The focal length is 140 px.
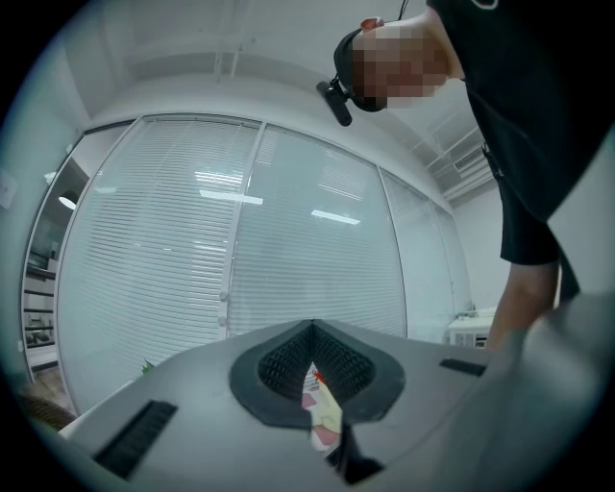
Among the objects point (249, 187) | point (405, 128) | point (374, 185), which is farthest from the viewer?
point (405, 128)

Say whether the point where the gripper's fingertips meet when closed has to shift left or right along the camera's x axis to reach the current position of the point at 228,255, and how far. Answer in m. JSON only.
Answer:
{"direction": "left", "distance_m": 0.363}

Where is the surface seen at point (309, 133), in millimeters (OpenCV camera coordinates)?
(7, -930, 1002)

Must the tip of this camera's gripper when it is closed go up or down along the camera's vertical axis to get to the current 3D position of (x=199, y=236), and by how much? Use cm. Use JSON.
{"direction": "up", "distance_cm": 10.0}

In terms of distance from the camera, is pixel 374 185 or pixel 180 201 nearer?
pixel 180 201

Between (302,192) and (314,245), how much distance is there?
330 millimetres

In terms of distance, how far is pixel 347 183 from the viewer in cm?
100.9

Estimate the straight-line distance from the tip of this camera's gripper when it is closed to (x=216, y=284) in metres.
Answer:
0.600

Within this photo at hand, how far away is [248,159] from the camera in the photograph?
2.469 feet

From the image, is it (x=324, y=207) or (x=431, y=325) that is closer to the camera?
(x=324, y=207)

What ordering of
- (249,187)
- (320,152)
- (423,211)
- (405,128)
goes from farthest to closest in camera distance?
(405,128) > (423,211) > (320,152) > (249,187)

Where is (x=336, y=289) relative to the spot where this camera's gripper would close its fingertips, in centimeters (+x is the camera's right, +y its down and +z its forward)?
(14.0, 17.5, 64.0)

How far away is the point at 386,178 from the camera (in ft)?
4.238

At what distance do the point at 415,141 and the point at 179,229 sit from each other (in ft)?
10.894

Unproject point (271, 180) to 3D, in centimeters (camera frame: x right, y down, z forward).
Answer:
(-21.6, -38.6, 77.6)

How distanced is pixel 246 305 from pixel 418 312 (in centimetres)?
131.1

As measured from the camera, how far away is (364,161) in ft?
3.957

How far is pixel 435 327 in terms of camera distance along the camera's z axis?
3.517 feet

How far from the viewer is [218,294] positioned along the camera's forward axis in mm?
536

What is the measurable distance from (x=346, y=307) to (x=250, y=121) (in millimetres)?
1431

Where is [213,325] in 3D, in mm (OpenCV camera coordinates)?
(-394, 324, 495)

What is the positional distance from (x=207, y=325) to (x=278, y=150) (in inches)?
41.92

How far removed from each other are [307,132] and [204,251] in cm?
114.1

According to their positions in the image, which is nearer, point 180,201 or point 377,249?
point 180,201

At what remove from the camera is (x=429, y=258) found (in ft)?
4.110

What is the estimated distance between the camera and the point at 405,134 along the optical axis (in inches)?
70.93

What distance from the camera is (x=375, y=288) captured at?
2.794 feet
